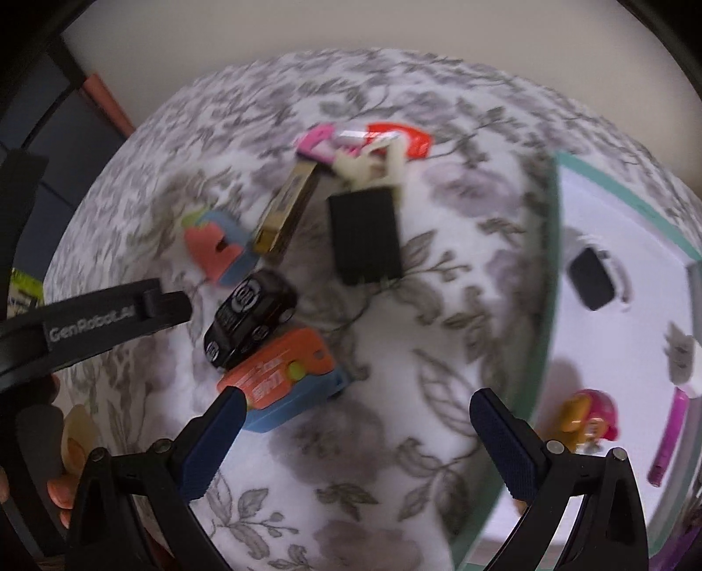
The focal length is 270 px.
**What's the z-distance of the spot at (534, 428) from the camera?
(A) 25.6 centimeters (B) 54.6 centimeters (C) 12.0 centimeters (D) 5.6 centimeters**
(C) 12.0 centimeters

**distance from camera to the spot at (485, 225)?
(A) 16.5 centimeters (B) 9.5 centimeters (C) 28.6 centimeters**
(A) 16.5 centimeters

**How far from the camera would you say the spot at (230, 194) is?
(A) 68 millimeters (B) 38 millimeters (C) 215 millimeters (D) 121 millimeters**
(C) 215 millimeters

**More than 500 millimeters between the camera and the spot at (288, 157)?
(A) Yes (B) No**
(B) No

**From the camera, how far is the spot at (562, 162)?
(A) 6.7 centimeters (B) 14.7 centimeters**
(B) 14.7 centimeters

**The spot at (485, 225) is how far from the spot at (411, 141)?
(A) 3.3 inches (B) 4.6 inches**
(A) 3.3 inches

